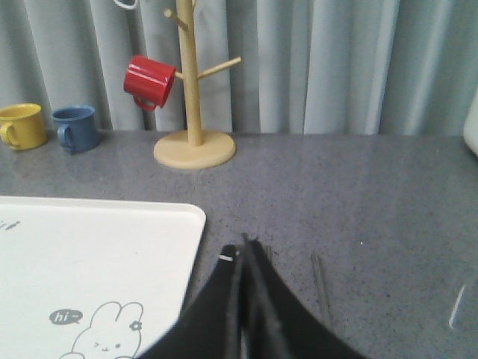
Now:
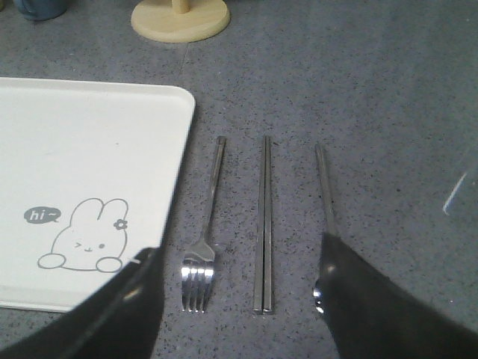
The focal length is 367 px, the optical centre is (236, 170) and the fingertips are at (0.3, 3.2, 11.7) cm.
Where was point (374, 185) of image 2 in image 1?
[366, 290]
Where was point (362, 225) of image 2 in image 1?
[357, 327]
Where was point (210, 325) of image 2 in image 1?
out of view
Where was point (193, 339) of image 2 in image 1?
out of view
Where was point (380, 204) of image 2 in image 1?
[372, 308]
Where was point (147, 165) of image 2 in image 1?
[161, 272]
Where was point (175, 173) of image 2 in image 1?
[186, 279]
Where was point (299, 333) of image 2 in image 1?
out of view
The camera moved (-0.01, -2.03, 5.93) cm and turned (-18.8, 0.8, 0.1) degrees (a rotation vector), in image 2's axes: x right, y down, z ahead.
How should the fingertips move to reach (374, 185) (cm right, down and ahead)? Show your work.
In image 1: (366, 290)
Lens distortion: small
Without the rotation = (366, 290) rotated by (18.8, -0.8, -0.1) degrees = (354, 165)
Shift in x = 354 - 374 = -20 px
Pixels from centre = 354 - 236 = 118 px
Depth = (focal length * move right - pixels from centre * move ahead) / shift = (367 * (-0.01) - 118 * 5.93) / (-20) = (-3.67 - 699.74) / (-20) = -703.41 / (-20) = 35.2 cm
Right of the camera = (x - centre x) * depth / focal length = (374 - 236) * 35.2 / 367 = 13.2 cm
Down from the camera = (y - centre y) * depth / focal length = (185 - 170) * 35.2 / 367 = 1.4 cm
Offset = (right, down, depth) - fingertips = (13.2, 1.4, 35.2) - (0.3, 3.2, 11.7) = (12.9, -1.8, 23.5) cm
Would the fingertips close on that exact spot? no
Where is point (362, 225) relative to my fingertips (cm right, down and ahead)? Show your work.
In image 1: (357, 327)
Lens distortion: small
Without the rotation = (357, 327) rotated by (18.8, -0.8, -0.1) degrees = (342, 197)
Shift in y = 197 - 225 = -28 px
Pixels from centre = 197 - 170 = 27 px
Depth = (focal length * move down - pixels from centre * move ahead) / shift = (367 * (-2.03) - 27 * 5.93) / (-28) = (-745.01 - 160.11) / (-28) = -905.12 / (-28) = 32.3 cm
Right of the camera = (x - centre x) * depth / focal length = (362 - 236) * 32.3 / 367 = 11.1 cm
Down from the camera = (y - centre y) * depth / focal length = (225 - 170) * 32.3 / 367 = 4.8 cm
Offset = (right, down, depth) - fingertips = (11.1, 4.8, 32.3) - (0.3, 3.2, 11.7) = (10.8, 1.6, 20.6) cm
Would the fingertips close on that exact spot? no
